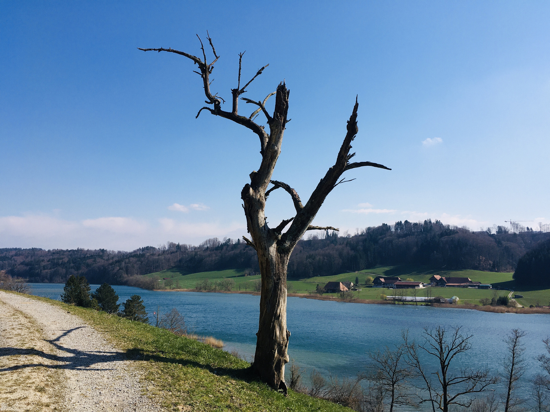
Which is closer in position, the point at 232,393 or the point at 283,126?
the point at 232,393

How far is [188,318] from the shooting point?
49.6m

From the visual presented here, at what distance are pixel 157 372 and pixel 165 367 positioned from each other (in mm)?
370

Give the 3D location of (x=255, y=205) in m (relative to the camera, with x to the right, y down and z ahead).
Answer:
(-0.51, -0.02, 8.86)

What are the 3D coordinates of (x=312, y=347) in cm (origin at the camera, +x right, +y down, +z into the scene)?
(403, 1515, 3572)

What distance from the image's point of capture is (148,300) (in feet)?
248

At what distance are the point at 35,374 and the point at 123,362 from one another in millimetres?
1910

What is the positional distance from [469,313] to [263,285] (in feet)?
244

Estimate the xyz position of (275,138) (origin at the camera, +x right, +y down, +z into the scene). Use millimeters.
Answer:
(26, -1851, 9109)

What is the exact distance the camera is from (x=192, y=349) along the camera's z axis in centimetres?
1017

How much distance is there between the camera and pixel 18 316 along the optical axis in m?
13.3

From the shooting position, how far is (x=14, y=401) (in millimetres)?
5703

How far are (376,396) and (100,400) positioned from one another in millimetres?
21860

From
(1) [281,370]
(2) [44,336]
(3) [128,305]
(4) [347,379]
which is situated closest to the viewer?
(1) [281,370]

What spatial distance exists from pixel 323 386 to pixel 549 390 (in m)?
19.2

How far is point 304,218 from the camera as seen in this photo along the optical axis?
9.27m

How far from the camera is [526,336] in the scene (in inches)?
1785

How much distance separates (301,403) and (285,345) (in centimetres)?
161

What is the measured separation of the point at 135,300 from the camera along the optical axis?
34.7 metres

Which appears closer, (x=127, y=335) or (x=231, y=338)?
(x=127, y=335)

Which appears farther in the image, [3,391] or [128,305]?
[128,305]

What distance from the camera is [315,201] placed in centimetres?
909

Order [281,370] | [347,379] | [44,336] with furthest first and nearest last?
1. [347,379]
2. [44,336]
3. [281,370]
